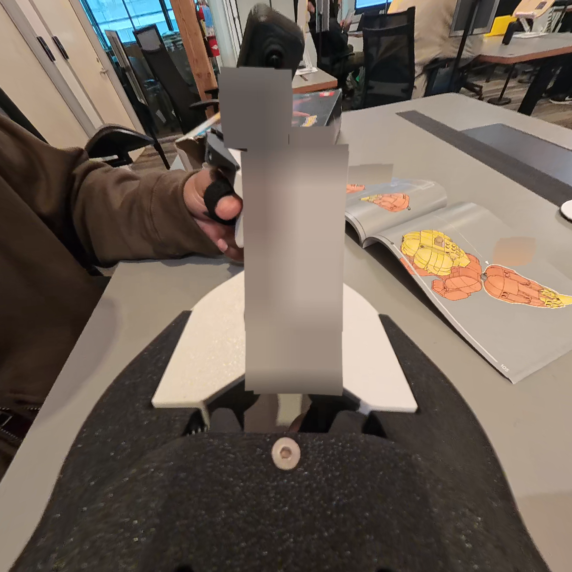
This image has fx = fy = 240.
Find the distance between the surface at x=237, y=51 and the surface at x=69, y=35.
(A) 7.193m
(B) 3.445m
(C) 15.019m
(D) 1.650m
(B)

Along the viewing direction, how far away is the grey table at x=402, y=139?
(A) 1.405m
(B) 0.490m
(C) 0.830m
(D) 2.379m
(B)

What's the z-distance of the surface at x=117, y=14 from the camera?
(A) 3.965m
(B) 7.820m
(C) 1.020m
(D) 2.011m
(A)

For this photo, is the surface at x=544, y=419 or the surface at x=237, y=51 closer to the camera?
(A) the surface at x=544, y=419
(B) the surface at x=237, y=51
(A)

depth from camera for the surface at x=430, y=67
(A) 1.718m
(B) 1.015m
(A)

